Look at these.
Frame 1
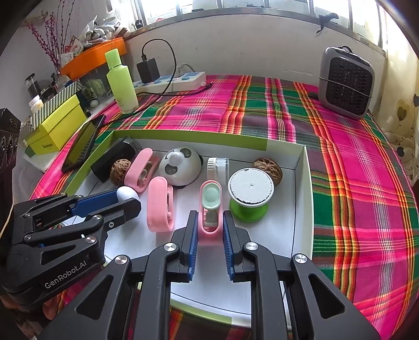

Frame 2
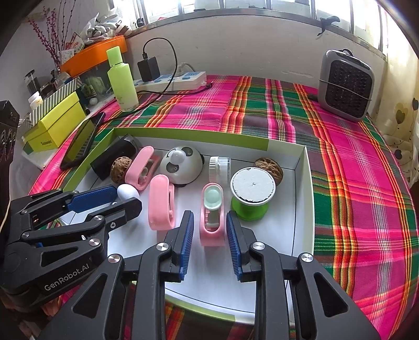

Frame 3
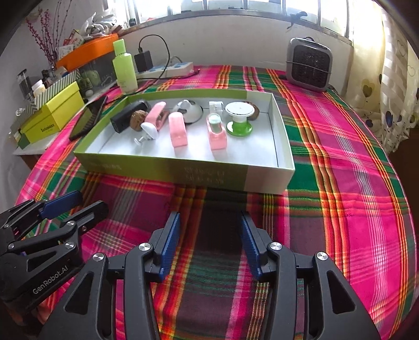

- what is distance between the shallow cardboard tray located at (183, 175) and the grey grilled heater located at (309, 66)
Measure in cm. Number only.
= 38.5
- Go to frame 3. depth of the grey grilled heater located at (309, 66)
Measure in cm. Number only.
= 25.7
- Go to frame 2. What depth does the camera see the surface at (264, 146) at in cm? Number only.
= 14.8
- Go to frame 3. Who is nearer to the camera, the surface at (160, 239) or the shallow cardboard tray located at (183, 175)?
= surface at (160, 239)
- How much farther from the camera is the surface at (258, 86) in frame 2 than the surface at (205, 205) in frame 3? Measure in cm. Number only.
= 18.2
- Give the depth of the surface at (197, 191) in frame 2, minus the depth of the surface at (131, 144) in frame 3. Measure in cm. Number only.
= -4.2
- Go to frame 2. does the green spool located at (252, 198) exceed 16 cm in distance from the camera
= no
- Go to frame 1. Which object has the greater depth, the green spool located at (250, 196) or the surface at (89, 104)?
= surface at (89, 104)
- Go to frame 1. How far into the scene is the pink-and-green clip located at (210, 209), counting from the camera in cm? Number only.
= 11.3
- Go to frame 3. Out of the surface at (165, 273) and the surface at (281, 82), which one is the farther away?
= surface at (281, 82)
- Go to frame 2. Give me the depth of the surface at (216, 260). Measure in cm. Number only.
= 11.3
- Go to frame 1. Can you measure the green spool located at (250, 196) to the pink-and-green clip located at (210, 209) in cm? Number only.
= 2.9
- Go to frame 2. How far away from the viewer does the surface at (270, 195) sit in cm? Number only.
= 10.9
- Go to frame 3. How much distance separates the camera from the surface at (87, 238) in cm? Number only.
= 12.0
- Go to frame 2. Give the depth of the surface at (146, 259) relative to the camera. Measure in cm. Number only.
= 6.8
